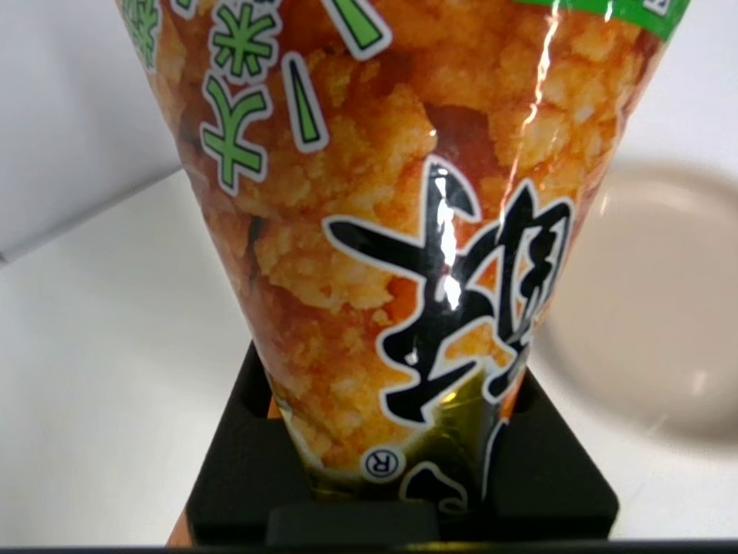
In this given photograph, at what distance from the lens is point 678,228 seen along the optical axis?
428 millimetres

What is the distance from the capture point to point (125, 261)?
0.364 m

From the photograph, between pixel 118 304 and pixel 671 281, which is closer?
pixel 118 304

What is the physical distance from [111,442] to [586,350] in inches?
13.59

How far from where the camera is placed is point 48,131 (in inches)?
11.43

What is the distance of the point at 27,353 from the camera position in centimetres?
33.3

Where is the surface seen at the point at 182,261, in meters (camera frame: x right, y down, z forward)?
(-0.142, -0.012, 0.368)

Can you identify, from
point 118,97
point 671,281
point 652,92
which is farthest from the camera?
point 652,92

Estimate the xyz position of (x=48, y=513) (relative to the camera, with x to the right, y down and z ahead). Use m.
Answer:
(-0.206, 0.152, 0.300)

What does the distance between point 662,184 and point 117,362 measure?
1.520 feet

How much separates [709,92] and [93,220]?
56.1 centimetres

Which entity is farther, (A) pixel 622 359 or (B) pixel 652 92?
(B) pixel 652 92

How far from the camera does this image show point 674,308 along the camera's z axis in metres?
0.397

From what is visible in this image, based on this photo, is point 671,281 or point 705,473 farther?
point 671,281

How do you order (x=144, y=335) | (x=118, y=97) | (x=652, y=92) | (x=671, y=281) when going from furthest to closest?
(x=652, y=92), (x=671, y=281), (x=144, y=335), (x=118, y=97)

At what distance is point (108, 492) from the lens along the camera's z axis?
0.308 meters

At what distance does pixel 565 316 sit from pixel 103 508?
35.2 centimetres

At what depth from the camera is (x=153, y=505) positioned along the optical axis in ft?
1.011

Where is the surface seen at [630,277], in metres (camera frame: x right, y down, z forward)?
(0.205, 0.000, 0.404)

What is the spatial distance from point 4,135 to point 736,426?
519 mm

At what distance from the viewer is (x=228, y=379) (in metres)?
0.341

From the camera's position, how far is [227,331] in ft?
1.159

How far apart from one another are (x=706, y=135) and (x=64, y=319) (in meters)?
0.561
